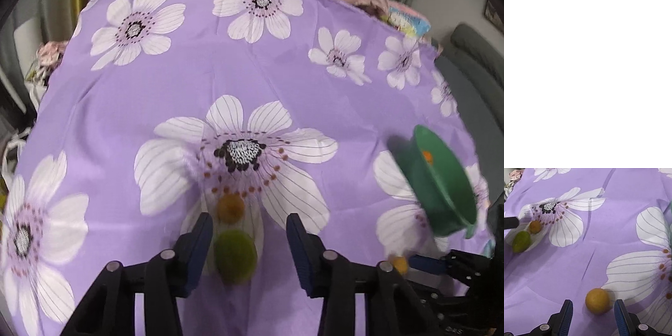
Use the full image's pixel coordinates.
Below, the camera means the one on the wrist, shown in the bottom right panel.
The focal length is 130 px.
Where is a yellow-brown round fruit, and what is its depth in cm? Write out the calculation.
Position in the image: (597, 300)
Edge pixels: (595, 288), (600, 314)
Span in pixels = sqrt((600 - 595)^2 + (314 - 288)^2) = 26 px
Real span: about 2.8 cm
Depth = focal length * real span / span in pixels = 130 * 2.8 / 26 = 14.0 cm
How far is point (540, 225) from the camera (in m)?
0.248
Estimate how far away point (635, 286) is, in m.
0.139
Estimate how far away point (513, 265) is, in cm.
20.8
